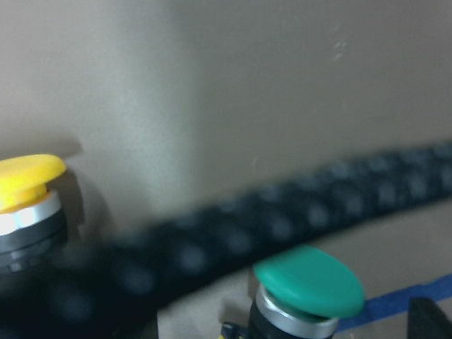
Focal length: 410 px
Question: To approach the green button at (307, 279) from the side facing the yellow button at (6, 186), do I come in from the right or left, in the camera view?
Answer: left

Question: Which would be the incorrect pick if the instruction was 'take the one on the left in this view', the yellow button at (6, 186) or the green button at (307, 279)?
Answer: the green button

Question: If you rotated this photo by 180 degrees, would the yellow button at (6, 186) be the lower of the two, compared with the green button at (307, 279)?
Answer: yes

